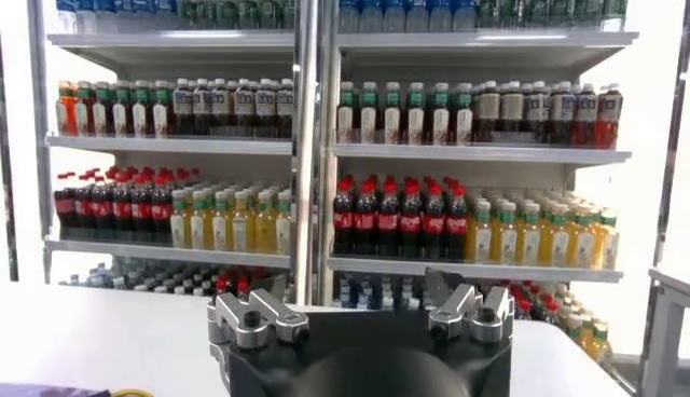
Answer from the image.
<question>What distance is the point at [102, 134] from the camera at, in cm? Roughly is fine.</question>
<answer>124 centimeters</answer>
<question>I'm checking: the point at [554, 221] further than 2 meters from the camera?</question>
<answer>no</answer>
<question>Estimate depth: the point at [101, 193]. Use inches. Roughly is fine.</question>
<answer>48 inches</answer>
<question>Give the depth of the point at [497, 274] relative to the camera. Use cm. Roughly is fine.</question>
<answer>106 centimeters</answer>
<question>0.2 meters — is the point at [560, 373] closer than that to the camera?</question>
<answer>no</answer>
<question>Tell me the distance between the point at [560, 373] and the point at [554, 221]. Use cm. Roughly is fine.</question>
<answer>73 centimeters</answer>
